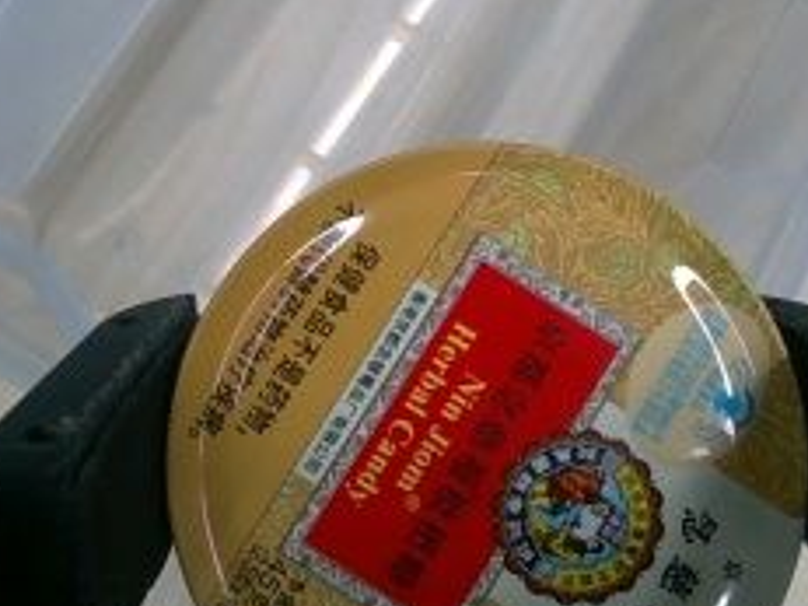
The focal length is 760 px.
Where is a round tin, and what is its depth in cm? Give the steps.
Pixel: (491, 443)
Edges: (173, 427), (802, 427)
Apparent span = 802 − 173 = 629 px
True span ≈ 6.7 cm
Distance from the camera = focal length × true span ÷ apparent span = 760 × 6.7 ÷ 629 = 8.1 cm
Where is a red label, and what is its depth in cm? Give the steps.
Pixel: (512, 366)
Edges: (374, 588), (551, 305)
Apparent span = √((551 − 374)² + (588 − 305)²) = 334 px
True span ≈ 3.4 cm
Distance from the camera = focal length × true span ÷ apparent span = 760 × 3.4 ÷ 334 = 7.7 cm
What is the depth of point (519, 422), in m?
0.079
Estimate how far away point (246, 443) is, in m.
0.079
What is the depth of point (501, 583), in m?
0.077
